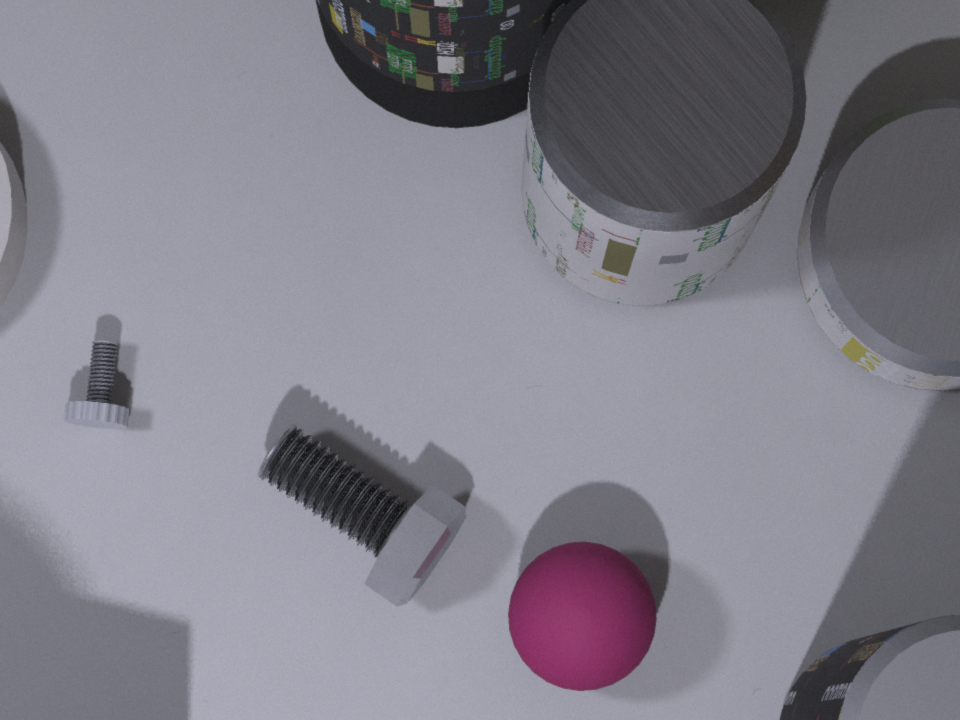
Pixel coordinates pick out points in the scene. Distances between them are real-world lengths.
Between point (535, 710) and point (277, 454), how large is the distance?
110 millimetres

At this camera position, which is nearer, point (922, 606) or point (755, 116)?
point (755, 116)

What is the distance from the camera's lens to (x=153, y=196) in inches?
27.40

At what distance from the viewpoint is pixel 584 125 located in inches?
23.08

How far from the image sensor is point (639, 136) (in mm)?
586

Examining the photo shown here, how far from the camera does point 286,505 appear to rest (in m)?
0.679

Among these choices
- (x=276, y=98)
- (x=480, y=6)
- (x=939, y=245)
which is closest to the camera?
(x=480, y=6)

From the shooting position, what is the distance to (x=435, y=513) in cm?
65.0

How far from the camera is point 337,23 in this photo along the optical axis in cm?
64.7

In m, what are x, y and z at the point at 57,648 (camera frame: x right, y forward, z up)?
(-0.128, 0.672, -0.087)

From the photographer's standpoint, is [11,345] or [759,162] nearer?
[759,162]

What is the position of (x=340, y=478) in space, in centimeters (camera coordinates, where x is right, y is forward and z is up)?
(-4.1, 65.9, -3.5)

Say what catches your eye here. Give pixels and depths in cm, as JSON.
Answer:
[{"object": "can", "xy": [657, 141], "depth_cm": 58.5}, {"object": "bolt", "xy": [367, 513], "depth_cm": 65.6}]

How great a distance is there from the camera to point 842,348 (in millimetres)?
679

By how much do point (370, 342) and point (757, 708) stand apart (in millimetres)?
162

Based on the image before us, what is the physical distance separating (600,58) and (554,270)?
0.116 metres

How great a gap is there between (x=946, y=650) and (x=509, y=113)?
234 millimetres

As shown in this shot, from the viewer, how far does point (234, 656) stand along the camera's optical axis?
0.672 meters
